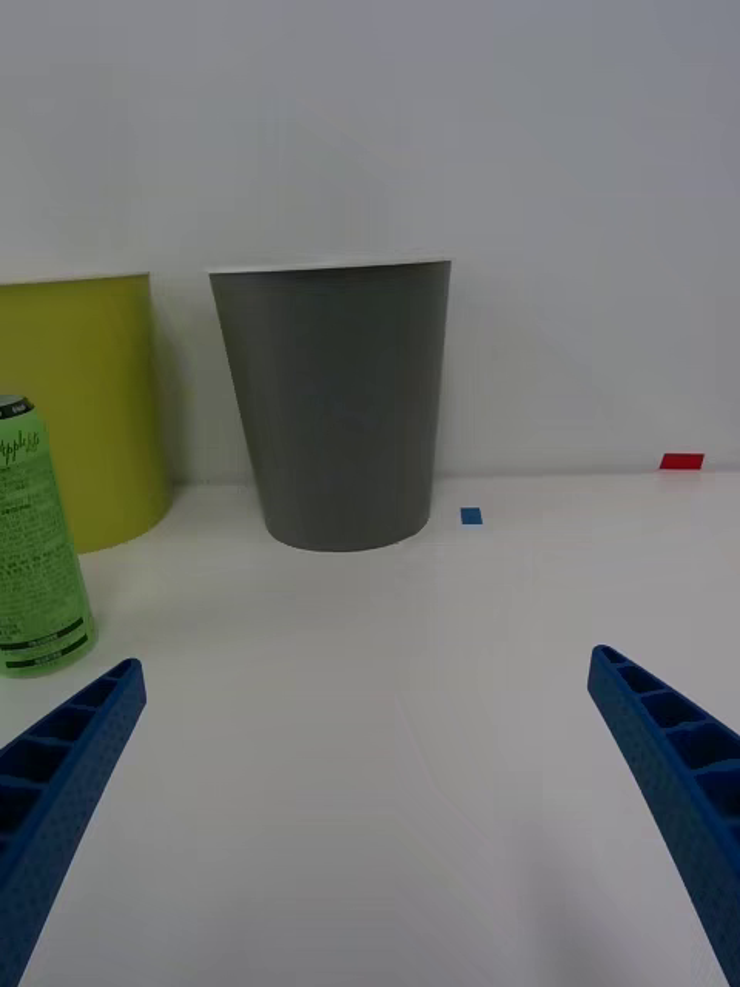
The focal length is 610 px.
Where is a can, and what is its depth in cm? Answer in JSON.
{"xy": [45, 608], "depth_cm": 36.1}
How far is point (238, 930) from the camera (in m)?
0.228
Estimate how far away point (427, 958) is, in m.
0.217
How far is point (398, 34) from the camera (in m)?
0.521
